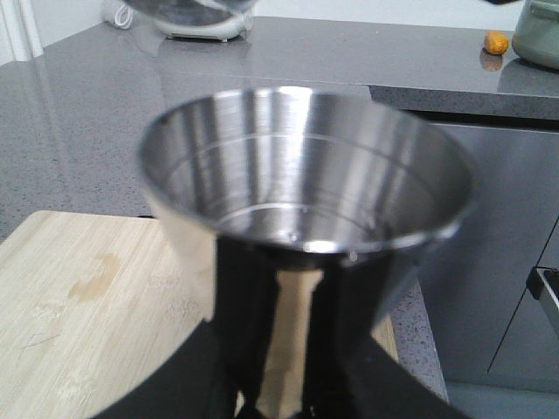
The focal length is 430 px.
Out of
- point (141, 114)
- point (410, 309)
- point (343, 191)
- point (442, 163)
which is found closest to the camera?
point (442, 163)

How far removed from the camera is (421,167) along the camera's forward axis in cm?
11.4

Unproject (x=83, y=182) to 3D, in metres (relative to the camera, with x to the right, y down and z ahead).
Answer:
(-0.195, -0.010, 0.430)

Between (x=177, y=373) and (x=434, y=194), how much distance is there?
7.4 cm

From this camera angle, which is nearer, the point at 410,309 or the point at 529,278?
the point at 410,309

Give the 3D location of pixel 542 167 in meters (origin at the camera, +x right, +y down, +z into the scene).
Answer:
(0.474, -0.045, 0.785)

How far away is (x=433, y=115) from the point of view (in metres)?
0.770

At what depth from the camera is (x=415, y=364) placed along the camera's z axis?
0.267m

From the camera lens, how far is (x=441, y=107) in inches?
29.46

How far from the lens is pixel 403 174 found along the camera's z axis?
0.119 m

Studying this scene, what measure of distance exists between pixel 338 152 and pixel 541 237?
0.895 metres

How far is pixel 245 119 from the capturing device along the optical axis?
0.126 m

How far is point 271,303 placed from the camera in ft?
0.204

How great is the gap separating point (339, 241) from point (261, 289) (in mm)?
76

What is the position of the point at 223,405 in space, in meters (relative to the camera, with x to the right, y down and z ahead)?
(-0.009, 0.034, 0.070)

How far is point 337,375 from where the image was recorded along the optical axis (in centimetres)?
7.3

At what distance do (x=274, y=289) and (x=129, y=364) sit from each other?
20.9 centimetres

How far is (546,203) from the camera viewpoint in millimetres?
823

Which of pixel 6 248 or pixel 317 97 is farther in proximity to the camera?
pixel 6 248

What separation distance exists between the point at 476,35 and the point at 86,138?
1.019 m

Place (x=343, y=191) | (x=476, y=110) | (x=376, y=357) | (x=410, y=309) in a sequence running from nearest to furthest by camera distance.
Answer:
(x=376, y=357) → (x=343, y=191) → (x=410, y=309) → (x=476, y=110)

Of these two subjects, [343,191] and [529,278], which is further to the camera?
[529,278]

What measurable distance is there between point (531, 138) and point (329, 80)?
1.203ft
